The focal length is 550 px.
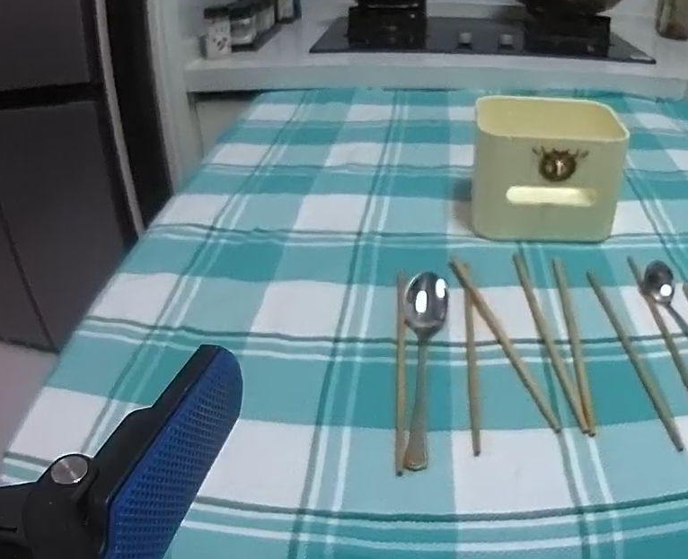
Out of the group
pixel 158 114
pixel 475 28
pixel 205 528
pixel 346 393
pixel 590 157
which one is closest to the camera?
pixel 205 528

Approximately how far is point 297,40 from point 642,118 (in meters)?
0.773

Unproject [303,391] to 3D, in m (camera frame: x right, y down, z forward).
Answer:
(-0.034, 0.088, 0.431)

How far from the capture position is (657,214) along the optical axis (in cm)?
59.5

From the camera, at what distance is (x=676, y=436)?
34.3 centimetres

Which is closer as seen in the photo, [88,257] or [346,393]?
[346,393]

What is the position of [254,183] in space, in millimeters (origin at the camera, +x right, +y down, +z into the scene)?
(-121, -124, 727)

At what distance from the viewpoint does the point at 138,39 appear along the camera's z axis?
0.938 m

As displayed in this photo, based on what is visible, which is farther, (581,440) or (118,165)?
(118,165)

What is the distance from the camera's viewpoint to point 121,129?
1.060 m

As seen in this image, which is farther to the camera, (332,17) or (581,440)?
(332,17)

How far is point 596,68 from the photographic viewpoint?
3.122ft

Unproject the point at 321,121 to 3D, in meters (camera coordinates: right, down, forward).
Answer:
(-0.043, -0.261, 0.905)

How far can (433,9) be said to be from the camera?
1.402 meters

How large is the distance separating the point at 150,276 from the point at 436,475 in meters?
0.362

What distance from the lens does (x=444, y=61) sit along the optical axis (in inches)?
39.31

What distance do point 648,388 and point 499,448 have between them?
5.27 inches

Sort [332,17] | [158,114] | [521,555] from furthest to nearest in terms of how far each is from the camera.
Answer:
[332,17], [158,114], [521,555]

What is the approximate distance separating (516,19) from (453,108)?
624 mm

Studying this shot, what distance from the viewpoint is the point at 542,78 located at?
37.54 inches

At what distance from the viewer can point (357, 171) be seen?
2.419ft

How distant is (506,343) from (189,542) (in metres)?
0.294

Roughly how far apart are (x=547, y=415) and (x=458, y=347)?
0.336ft
